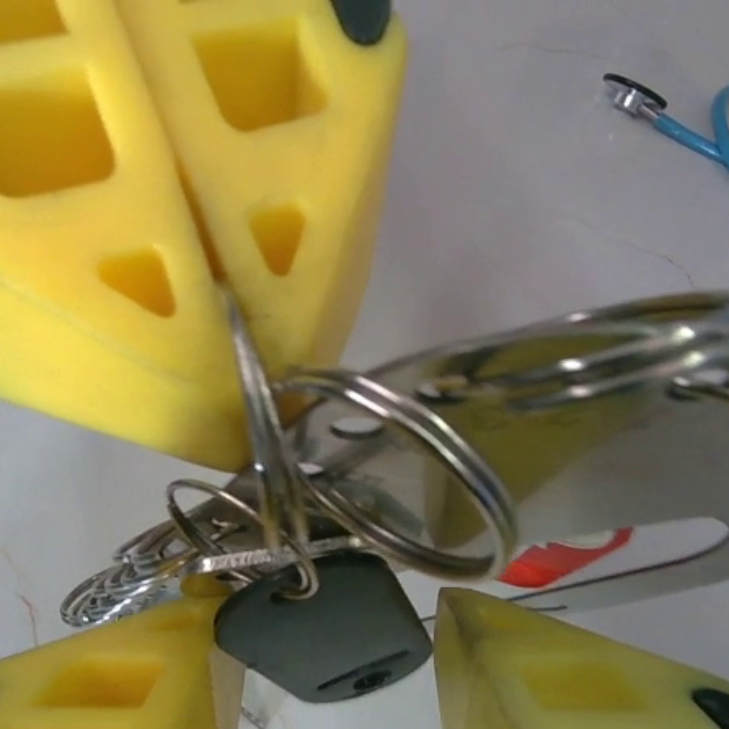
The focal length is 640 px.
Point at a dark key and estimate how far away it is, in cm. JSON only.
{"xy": [338, 645], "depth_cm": 8.6}
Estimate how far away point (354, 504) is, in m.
0.08
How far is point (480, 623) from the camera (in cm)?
7.8
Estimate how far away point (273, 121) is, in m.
0.06
